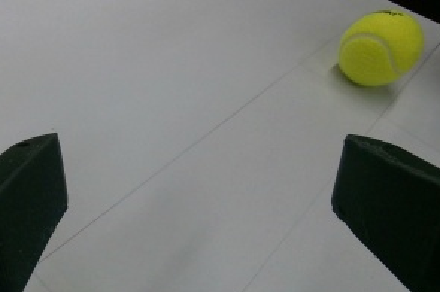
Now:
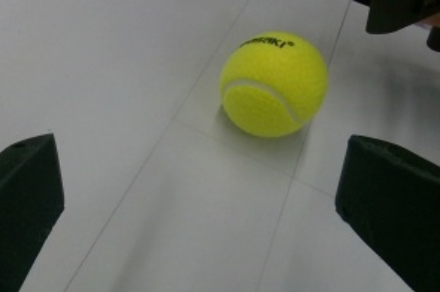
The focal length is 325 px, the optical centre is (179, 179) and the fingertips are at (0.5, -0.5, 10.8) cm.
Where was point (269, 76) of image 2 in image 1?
[381, 31]
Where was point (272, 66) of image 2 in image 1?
[384, 24]
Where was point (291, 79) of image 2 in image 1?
[397, 34]
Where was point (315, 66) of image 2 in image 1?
[415, 29]
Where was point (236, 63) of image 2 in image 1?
[357, 24]
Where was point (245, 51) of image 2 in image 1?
[366, 17]
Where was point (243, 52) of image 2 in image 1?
[365, 18]
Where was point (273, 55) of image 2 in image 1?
[387, 18]
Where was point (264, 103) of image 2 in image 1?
[373, 49]
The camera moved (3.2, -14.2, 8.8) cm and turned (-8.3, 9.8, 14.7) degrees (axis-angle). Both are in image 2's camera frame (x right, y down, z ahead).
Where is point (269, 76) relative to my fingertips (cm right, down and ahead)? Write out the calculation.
In image 1: (381, 31)
Lens distortion: small
With the camera's turn undone = (381, 31) rotated by (8.3, -9.8, -14.7) degrees = (276, -57)
Shift in y = -57 - 76 = -133 px
Pixels from centre = -57 - 179 = -236 px
Depth = (focal length * move down - pixels from centre * move ahead) / shift = (325 * (-14.2) - (-236) * 8.8) / (-133) = (-4615 - (-2076.8)) / (-133) = -2538.2 / (-133) = 19.1 cm
Right of the camera = (x - centre x) * depth / focal length = (269 - 179) * 19.1 / 325 = 5.3 cm
Down from the camera = (y - centre y) * depth / focal length = (76 - 179) * 19.1 / 325 = -6.1 cm
From the fingertips = (right, down, depth) - fingertips = (5.3, -6.1, 19.1) - (0.5, -0.5, 10.8) = (4.8, -5.6, 8.3) cm
Between the fingers? no
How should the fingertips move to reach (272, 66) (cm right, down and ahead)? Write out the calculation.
In image 1: (384, 24)
Lens distortion: small
With the camera's turn undone = (384, 24) rotated by (8.3, -9.8, -14.7) degrees = (278, -65)
Shift in y = -65 - 66 = -131 px
Pixels from centre = -65 - 179 = -244 px
Depth = (focal length * move down - pixels from centre * move ahead) / shift = (325 * (-14.2) - (-244) * 8.8) / (-131) = (-4615 - (-2147.2)) / (-131) = -2467.8 / (-131) = 18.8 cm
Right of the camera = (x - centre x) * depth / focal length = (272 - 179) * 18.8 / 325 = 5.4 cm
Down from the camera = (y - centre y) * depth / focal length = (66 - 179) * 18.8 / 325 = -6.5 cm
From the fingertips = (right, down, depth) - fingertips = (5.4, -6.5, 18.8) - (0.5, -0.5, 10.8) = (4.9, -6.0, 8.0) cm
Between the fingers? no
